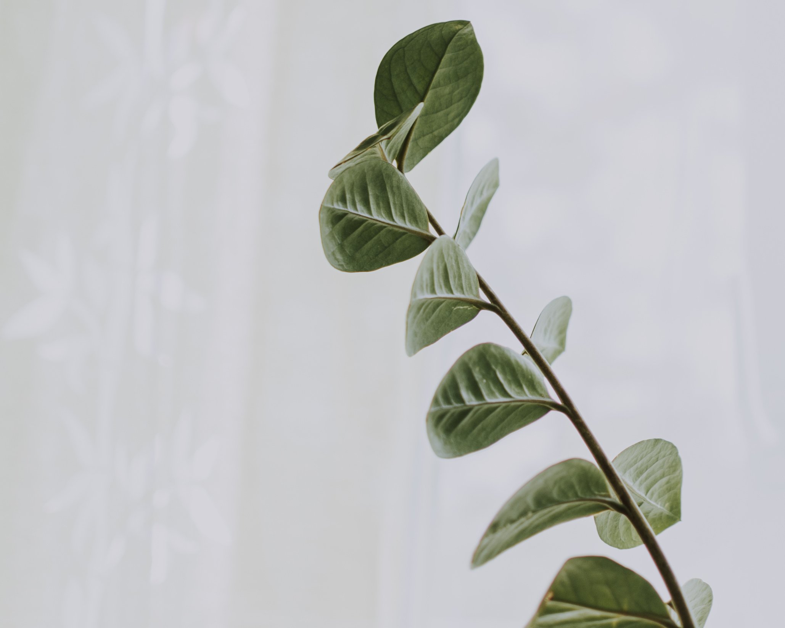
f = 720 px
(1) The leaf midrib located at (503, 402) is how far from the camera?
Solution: Roughly 0.314 m from the viewpoint.
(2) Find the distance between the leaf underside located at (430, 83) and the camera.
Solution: Roughly 0.338 m from the viewpoint.
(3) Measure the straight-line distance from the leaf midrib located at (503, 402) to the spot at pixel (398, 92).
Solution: Looks like 0.154 m.
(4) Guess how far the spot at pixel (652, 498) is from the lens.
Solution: Close to 0.351 m.
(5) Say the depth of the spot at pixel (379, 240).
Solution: About 0.332 m.
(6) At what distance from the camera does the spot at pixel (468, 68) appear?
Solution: 0.333 m.
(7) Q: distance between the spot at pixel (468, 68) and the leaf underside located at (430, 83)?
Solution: My estimate is 0.019 m.
